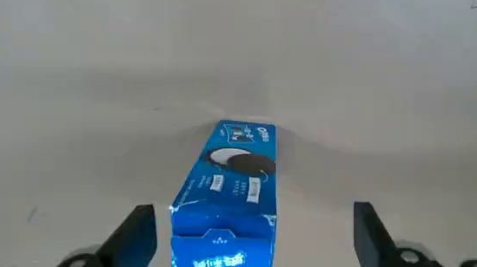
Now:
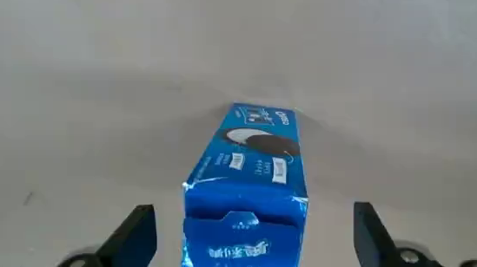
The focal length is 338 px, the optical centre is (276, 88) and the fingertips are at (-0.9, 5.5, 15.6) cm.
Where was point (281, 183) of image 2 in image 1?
[254, 202]
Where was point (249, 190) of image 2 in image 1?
[226, 210]
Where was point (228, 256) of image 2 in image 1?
[210, 266]
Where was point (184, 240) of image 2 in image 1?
[172, 255]
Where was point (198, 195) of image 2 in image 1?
[183, 216]
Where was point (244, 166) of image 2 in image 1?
[223, 188]
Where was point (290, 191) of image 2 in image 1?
[261, 209]
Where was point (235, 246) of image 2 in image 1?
[215, 258]
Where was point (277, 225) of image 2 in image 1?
[251, 240]
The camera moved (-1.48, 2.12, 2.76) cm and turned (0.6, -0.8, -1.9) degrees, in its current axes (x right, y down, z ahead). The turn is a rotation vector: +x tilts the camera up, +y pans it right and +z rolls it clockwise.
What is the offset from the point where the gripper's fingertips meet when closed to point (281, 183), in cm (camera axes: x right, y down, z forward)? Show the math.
In image 1: (254, 202)
Lens distortion: small
Without the rotation = (254, 202) rotated by (-0.6, 0.8, 1.9) degrees = (255, 205)
Disparity in x = 255 - 281 = -26 px
Pixels from centre = 255 - 276 = -21 px
Depth = (focal length · move right - pixels from centre · move ahead) / disparity = (338 · (-1.48) - (-21) · 2.76) / (-26) = (-500.24 - (-57.96)) / (-26) = -442.28 / (-26) = 17.0 cm
Right of the camera = (x - centre x) · depth / focal length = (281 - 276) · 17.0 / 338 = 0.3 cm
Down from the camera = (y - centre y) · depth / focal length = (183 - 88) · 17.0 / 338 = 4.8 cm
From the fingertips = (right, down, depth) - fingertips = (0.3, 4.8, 17.0) - (-0.9, 5.5, 15.6) = (1.2, -0.7, 1.4) cm
Between the fingers? no
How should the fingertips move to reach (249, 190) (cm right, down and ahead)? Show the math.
In image 1: (226, 210)
Lens distortion: small
Without the rotation = (226, 210) rotated by (-0.6, 0.8, 1.9) degrees = (227, 212)
Disparity in x = 227 - 249 = -22 px
Pixels from centre = 227 - 276 = -49 px
Depth = (focal length · move right - pixels from centre · move ahead) / disparity = (338 · (-1.48) - (-49) · 2.76) / (-22) = (-500.24 - (-135.24)) / (-22) = -365 / (-22) = 16.6 cm
Right of the camera = (x - centre x) · depth / focal length = (249 - 276) · 16.6 / 338 = -1.3 cm
Down from the camera = (y - centre y) · depth / focal length = (190 - 88) · 16.6 / 338 = 5.0 cm
From the fingertips = (right, down, depth) - fingertips = (-1.3, 5.0, 16.6) - (-0.9, 5.5, 15.6) = (-0.4, -0.5, 1.0) cm
Between the fingers? maybe
